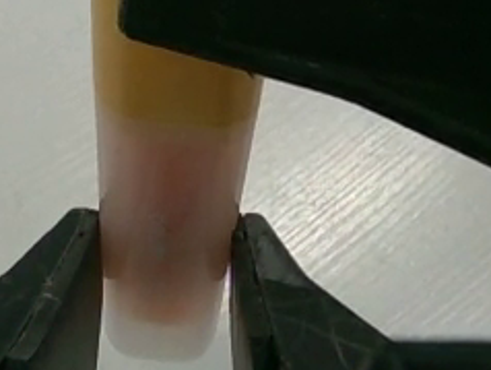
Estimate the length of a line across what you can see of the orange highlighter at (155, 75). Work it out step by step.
Real size ≈ 2.3 cm
Edge pixels: (94, 67), (259, 90)
Apparent size = √((259 - 94)² + (90 - 67)²) = 167 px
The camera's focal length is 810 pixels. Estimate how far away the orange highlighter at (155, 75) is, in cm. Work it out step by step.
Distance = focal length × real size / apparent size = 810 × 2.3 / 167 = 11.2 cm
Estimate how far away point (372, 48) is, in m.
0.081
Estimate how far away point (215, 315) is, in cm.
14.9
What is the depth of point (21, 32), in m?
0.352
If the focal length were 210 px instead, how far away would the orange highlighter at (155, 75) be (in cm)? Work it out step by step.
Distance = focal length × real size / apparent size = 210 × 2.3 / 167 = 2.9 cm
